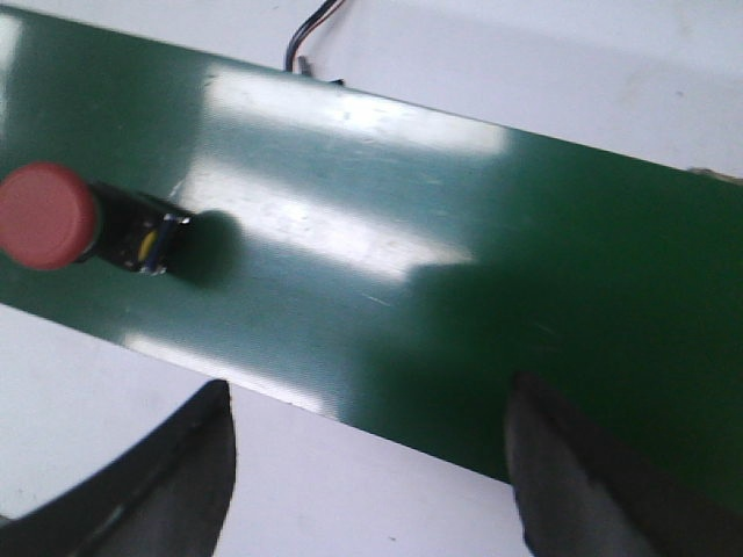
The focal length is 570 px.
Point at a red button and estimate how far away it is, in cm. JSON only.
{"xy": [48, 203], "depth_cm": 19.1}
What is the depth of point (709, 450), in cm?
23.6
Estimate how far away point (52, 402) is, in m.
0.353
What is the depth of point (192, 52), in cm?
27.0
